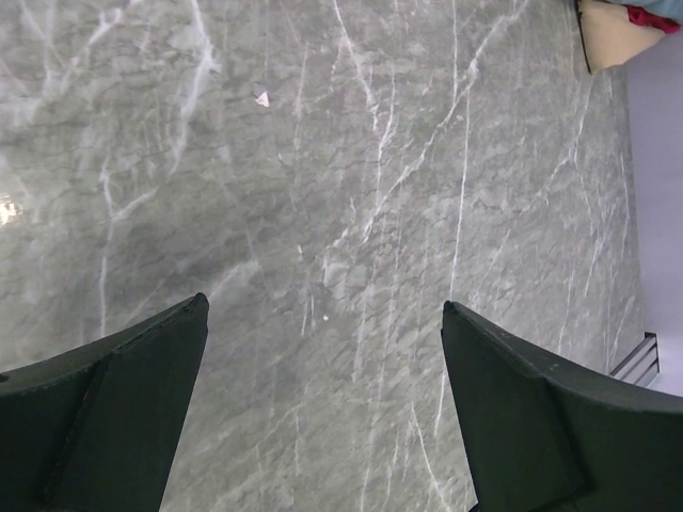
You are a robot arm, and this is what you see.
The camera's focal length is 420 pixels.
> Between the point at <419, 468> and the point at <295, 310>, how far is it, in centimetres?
About 20.5 centimetres apart.
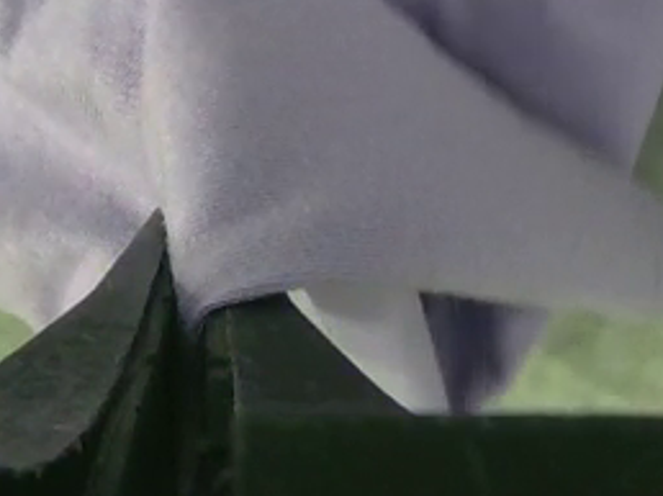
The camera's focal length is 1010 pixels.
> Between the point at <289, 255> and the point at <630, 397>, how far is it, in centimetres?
About 14.7 centimetres apart.
